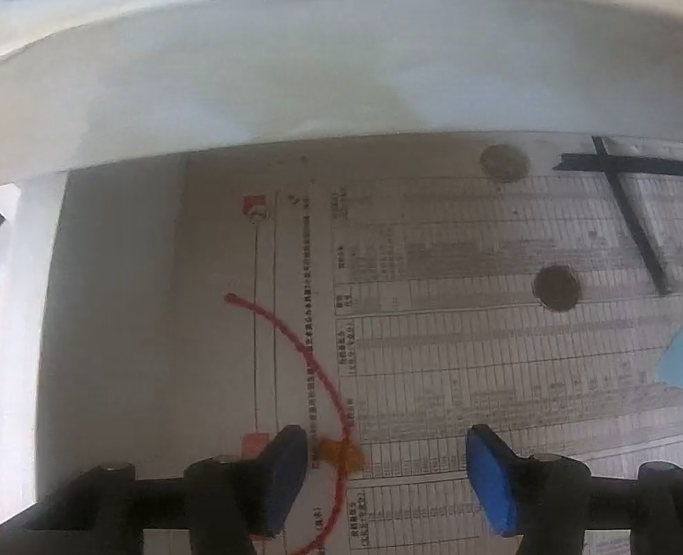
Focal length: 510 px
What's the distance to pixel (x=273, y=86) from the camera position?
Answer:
7 cm.
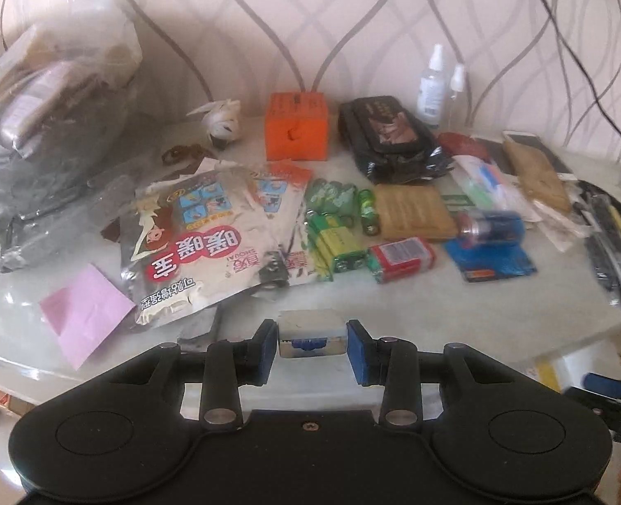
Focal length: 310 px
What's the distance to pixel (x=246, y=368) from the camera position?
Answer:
9 cm.
